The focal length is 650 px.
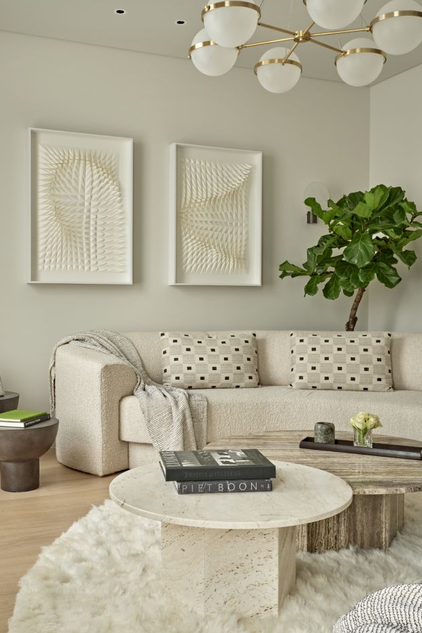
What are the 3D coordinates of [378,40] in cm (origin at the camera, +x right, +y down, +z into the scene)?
(64, -106, 250)

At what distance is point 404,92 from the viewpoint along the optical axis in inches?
196

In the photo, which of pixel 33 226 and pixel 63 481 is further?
pixel 33 226

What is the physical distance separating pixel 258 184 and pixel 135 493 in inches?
135

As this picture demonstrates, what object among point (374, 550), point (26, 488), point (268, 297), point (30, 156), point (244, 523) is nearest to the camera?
point (244, 523)

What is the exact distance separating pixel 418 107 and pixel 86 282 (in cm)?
275

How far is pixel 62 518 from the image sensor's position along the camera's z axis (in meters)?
2.87

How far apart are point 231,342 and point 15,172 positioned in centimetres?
180

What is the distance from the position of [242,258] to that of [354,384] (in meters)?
1.32

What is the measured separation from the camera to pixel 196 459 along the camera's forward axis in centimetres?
198

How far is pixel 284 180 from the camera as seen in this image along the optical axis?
5068 millimetres

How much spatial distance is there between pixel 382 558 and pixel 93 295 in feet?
9.18

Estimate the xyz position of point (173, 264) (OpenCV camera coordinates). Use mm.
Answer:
(-269, -371, 4631)

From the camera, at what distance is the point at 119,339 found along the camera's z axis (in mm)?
4209

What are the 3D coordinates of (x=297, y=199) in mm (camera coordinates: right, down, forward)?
(683, -919, 5129)

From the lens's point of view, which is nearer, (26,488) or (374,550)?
(374,550)

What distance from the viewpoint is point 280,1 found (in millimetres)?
3782

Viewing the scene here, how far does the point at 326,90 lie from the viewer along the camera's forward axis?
5.19 m

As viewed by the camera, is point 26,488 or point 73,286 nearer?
point 26,488

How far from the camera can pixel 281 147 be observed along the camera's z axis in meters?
5.05

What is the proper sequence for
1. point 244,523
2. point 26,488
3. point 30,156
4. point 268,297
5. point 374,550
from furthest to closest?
point 268,297 → point 30,156 → point 26,488 → point 374,550 → point 244,523

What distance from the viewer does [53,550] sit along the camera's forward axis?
2405 mm

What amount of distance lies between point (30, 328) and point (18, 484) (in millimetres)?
1296
